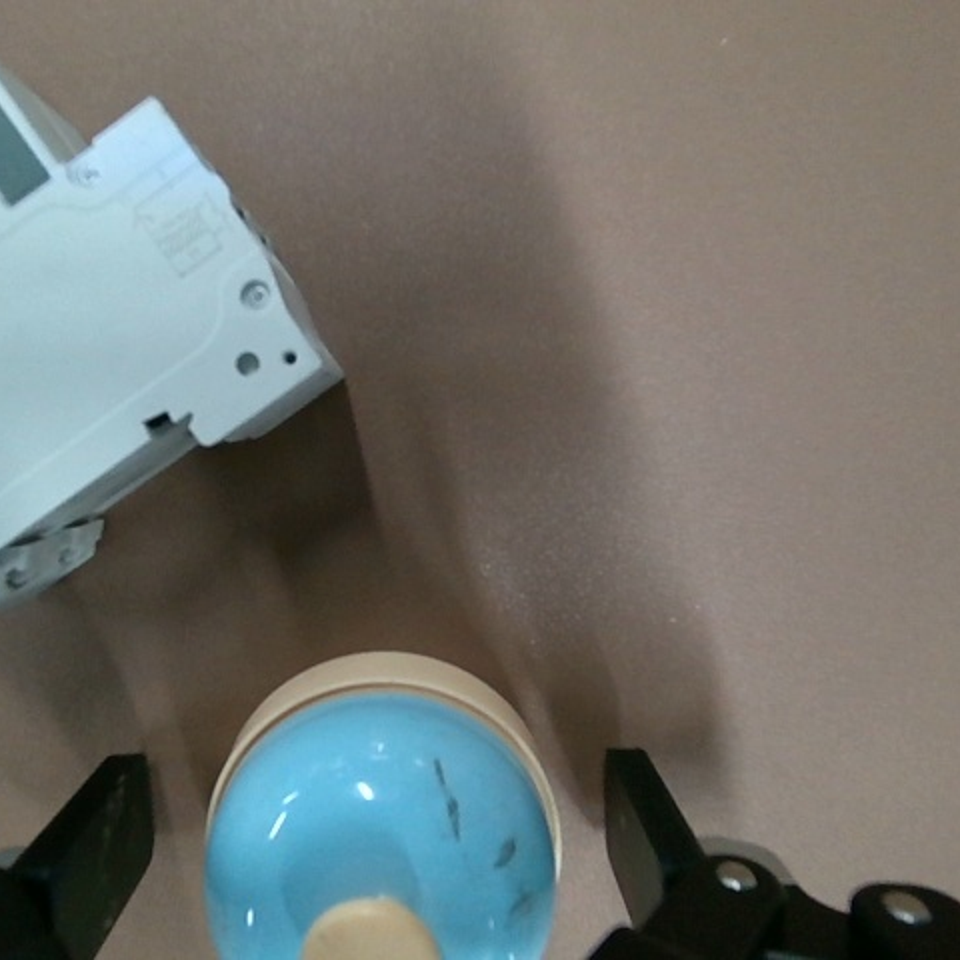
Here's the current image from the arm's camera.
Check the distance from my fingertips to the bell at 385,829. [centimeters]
5.5 cm
